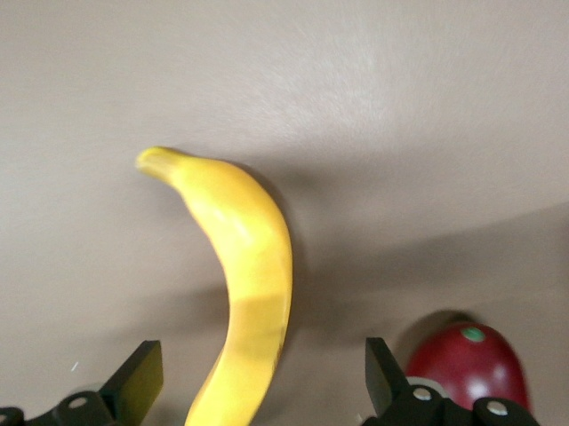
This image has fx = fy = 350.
Q: With a horizontal ruler's zero at the left edge of the photo, which has the larger reading, the banana or the plain red fruit at column 467, row 357?
A: the plain red fruit
Q: Would shifting the gripper to the right, as the camera sees it, shrink its sideways misalignment with the plain red fruit at column 467, row 357?
A: yes
Q: If the picture were mirrored top-to-bottom, would the banana then sit nearer the top edge than the plain red fruit at column 467, row 357?
A: no
